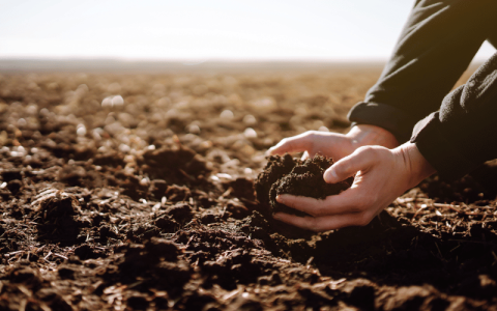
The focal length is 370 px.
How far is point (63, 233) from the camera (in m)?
0.430
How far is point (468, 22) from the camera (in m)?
0.487
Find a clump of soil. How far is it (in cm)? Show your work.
Location: (295, 180)
Edges: (256, 186), (352, 177)
Size in pixels = sqrt((352 - 256)^2 + (186 - 177)^2) = 96 px
Real size ≈ 11.5 cm
Depth = focal length * real size / size in pixels = 370 * 11.5 / 96 = 44.3 cm
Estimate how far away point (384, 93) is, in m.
0.527
